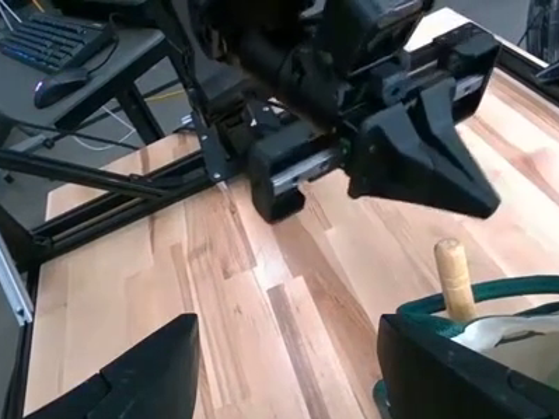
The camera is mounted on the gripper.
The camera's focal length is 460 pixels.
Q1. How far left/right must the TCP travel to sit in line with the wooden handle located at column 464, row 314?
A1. 4.4 in to the right

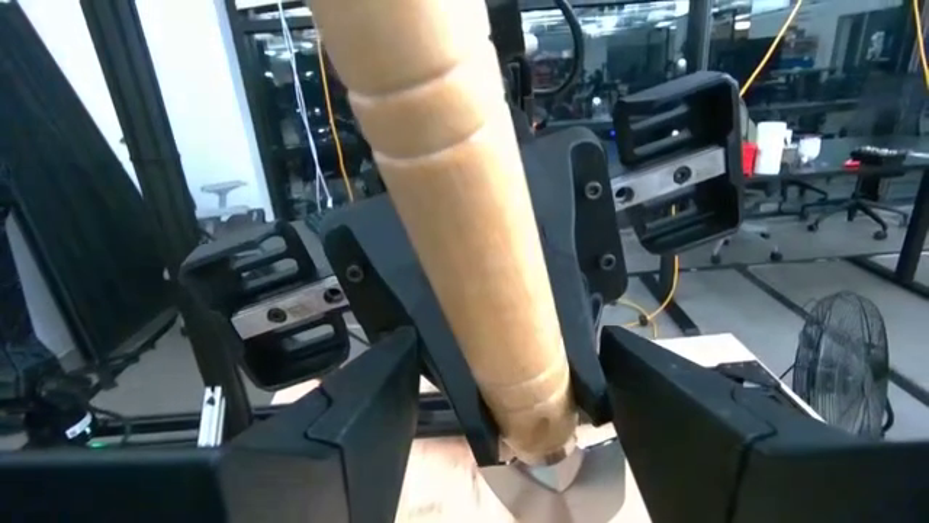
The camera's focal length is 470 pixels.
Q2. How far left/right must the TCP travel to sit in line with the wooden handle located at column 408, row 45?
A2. 0.7 in to the left

